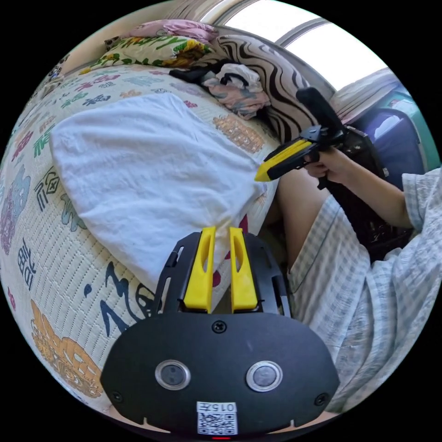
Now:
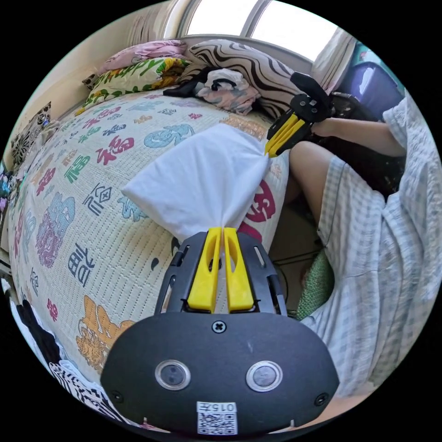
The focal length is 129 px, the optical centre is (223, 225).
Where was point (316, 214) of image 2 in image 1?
[292, 256]
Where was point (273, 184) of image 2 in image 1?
[252, 210]
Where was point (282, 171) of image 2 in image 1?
[268, 196]
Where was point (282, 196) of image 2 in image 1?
[258, 226]
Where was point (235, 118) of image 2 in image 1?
[234, 119]
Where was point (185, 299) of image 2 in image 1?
on the gripper
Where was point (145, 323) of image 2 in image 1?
on the gripper
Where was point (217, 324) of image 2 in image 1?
on the gripper
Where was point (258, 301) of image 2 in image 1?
on the gripper
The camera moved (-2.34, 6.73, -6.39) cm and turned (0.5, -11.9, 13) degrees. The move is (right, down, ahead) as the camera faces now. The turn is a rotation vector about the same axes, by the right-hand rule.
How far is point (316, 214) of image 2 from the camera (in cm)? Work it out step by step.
Match in image 1: (292, 256)
Lens distortion: too large to triangulate
Estimated depth ≈ 35.7 cm
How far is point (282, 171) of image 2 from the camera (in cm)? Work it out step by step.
Match in image 1: (268, 196)
Lens distortion: too large to triangulate
Estimated depth ≈ 39.8 cm
